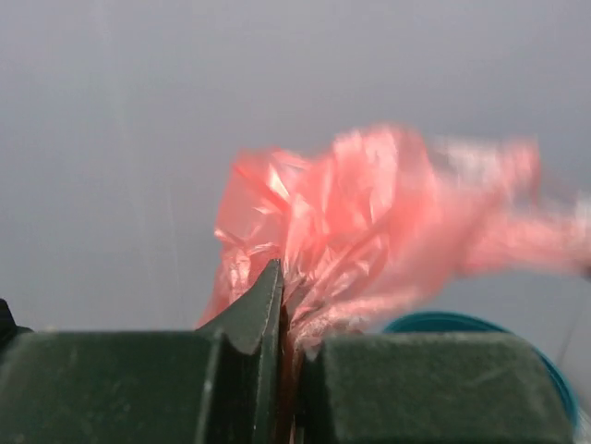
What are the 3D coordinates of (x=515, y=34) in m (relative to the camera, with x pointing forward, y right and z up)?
(0.489, 0.311, 0.260)

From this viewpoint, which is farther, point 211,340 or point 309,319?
point 309,319

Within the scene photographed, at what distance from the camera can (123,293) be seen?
21.37 inches

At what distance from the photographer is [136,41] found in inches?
16.38

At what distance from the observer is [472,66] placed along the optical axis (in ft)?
1.65

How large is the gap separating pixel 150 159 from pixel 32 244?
20.4 centimetres

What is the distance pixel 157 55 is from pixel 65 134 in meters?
0.15

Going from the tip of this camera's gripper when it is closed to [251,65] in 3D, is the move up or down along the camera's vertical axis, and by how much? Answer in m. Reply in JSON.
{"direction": "up", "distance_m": 0.219}

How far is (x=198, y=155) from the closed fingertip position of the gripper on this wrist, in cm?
37.3

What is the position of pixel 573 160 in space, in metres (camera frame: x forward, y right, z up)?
(0.591, 0.472, 0.107)

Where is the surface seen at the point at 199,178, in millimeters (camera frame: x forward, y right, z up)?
(497, -122, 63)

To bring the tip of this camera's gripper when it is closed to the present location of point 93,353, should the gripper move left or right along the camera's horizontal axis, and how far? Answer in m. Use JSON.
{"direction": "left", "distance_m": 0.016}

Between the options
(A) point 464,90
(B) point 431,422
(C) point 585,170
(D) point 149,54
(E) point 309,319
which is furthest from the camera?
(C) point 585,170

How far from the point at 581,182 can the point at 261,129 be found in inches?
21.79

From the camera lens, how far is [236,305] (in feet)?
0.31

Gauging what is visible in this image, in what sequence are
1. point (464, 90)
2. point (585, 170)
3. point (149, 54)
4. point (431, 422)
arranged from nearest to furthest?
point (431, 422) < point (149, 54) < point (464, 90) < point (585, 170)

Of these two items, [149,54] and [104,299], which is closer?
[149,54]

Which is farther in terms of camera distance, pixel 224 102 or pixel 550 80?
pixel 550 80

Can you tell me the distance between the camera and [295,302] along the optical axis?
0.318 feet

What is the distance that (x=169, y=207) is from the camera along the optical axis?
505 mm

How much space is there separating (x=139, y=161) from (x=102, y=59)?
0.407ft

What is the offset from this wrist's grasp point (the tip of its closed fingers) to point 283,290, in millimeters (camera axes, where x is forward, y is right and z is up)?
(-42, 0, -1)

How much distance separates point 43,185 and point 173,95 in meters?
0.20

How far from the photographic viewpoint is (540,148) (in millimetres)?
570

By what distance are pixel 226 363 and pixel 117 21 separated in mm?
479

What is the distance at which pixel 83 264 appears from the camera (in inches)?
20.20

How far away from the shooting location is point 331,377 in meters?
0.03
